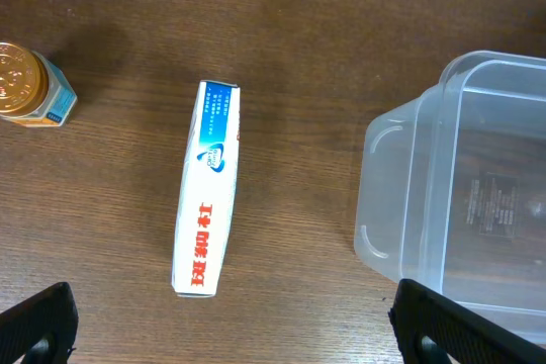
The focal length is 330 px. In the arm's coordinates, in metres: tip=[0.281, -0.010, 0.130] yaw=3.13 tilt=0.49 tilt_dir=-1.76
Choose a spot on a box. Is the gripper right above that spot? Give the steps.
Box: pixel (208, 182)
Going straight down, the gripper lands at: (220, 247)
Gap right in the picture: about -0.007 m
Gap up in the picture: about 0.037 m
Picture right, in the arm's axes = (cos(yaw), sin(yaw)) = (cos(3.13), sin(3.13)) = (-1.000, 0.012)
Picture up, in the arm's axes = (-sin(yaw), cos(yaw)) = (-0.012, -1.000)
Move = gap right * picture right + gap up * picture up = -0.007 * (-1.000, 0.012) + 0.037 * (-0.012, -1.000) = (0.007, -0.037) m
Goal = tip + move = (0.281, -0.010) + (0.007, -0.037) = (0.288, -0.047) m
Length of the move = sqrt(0.007^2 + (-0.037)^2) = 0.038 m
Lined up (within 0.02 m)? 0.038 >= 0.02, so no
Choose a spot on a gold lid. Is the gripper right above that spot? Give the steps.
Gold lid: pixel (6, 75)
Going straight down, the gripper lands at: (220, 247)
Gap right in the picture: about -0.116 m
Gap up in the picture: about 0.093 m
Picture right, in the arm's axes = (cos(yaw), sin(yaw)) = (cos(3.13), sin(3.13)) = (-1.000, 0.012)
Picture up, in the arm's axes = (-sin(yaw), cos(yaw)) = (-0.012, -1.000)
Move = gap right * picture right + gap up * picture up = -0.116 * (-1.000, 0.012) + 0.093 * (-0.012, -1.000) = (0.115, -0.094) m
Goal = tip + move = (0.281, -0.010) + (0.115, -0.094) = (0.396, -0.104) m
Length of the move = sqrt(0.115^2 + (-0.094)^2) = 0.149 m
Lined up (within 0.02 m)? 0.149 >= 0.02, so no
